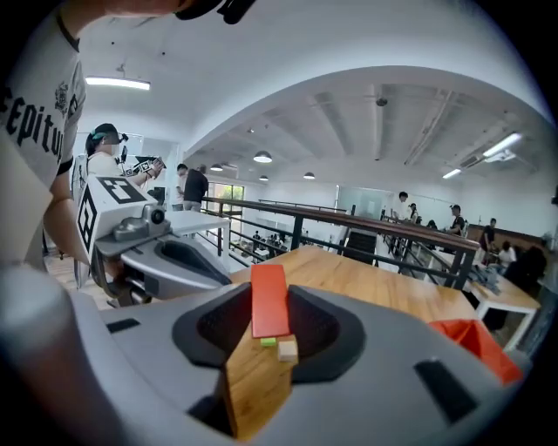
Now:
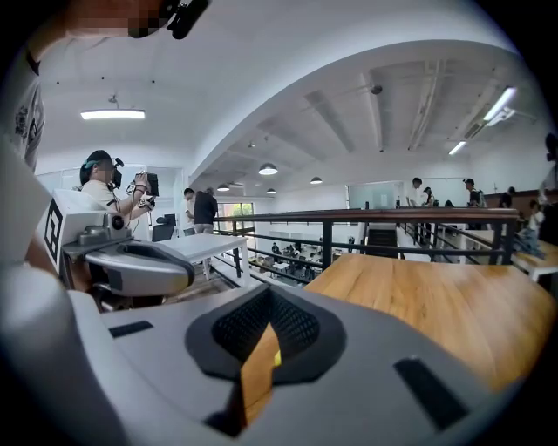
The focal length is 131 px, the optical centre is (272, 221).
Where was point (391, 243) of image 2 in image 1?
[368, 249]
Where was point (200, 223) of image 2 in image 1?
[188, 200]
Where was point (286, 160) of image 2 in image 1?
[283, 151]
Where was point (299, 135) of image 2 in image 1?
[300, 129]
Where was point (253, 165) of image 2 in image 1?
[250, 149]
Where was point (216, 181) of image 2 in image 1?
[210, 160]
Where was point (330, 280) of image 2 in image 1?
[283, 262]
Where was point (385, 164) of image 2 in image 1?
[379, 173]
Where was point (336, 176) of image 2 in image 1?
[330, 175]
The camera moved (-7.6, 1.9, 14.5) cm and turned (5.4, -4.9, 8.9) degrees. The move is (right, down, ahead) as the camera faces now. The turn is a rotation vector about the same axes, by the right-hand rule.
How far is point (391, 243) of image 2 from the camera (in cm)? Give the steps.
Same point in image 1: (368, 249)
Lens distortion: too large to triangulate
Depth ≈ 372.7 cm
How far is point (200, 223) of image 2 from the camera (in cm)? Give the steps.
Same point in image 1: (188, 200)
Lens distortion: too large to triangulate
Depth ≈ 213.5 cm
